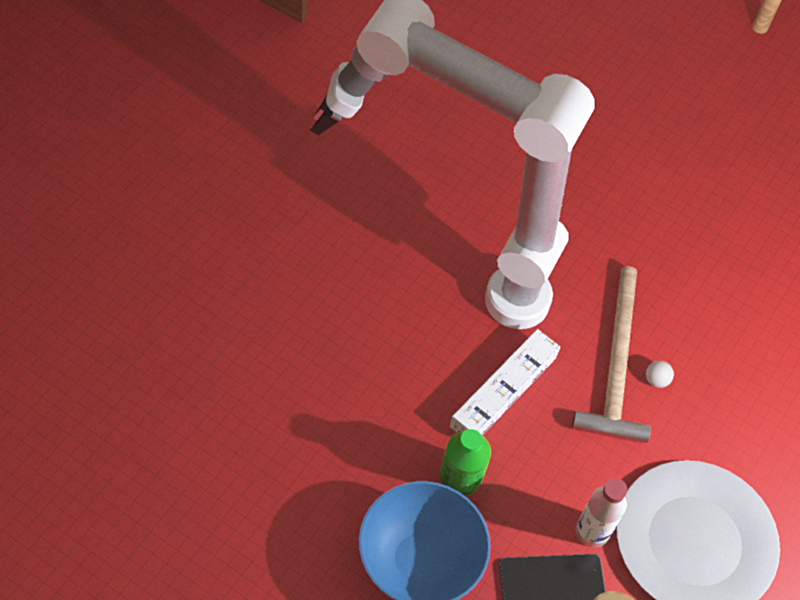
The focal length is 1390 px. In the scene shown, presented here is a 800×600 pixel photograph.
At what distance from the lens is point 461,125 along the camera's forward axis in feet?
7.507

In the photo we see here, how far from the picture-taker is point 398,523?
1910mm

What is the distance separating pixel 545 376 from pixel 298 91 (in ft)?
2.105

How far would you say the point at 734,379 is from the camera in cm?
208.6

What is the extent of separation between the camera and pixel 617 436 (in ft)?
6.583

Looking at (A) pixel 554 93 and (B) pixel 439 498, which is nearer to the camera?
(A) pixel 554 93

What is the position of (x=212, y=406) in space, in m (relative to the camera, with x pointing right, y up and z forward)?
(-0.269, -0.153, 1.991)

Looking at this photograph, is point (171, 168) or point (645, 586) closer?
point (645, 586)

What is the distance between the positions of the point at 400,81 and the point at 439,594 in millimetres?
892

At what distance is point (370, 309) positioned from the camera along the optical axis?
2.095 m

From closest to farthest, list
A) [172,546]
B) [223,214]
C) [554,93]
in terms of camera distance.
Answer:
[554,93]
[172,546]
[223,214]

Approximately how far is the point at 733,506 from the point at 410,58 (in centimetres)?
77.8

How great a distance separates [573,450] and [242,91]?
80.8 centimetres

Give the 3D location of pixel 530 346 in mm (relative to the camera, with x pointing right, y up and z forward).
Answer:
(192, -68, 2044)

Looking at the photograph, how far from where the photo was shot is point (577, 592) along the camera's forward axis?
1886 millimetres

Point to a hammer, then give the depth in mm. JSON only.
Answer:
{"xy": [617, 374], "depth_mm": 2045}

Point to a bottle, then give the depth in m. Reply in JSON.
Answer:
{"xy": [602, 513], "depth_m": 1.837}

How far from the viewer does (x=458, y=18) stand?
2407mm

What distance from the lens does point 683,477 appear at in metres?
1.982
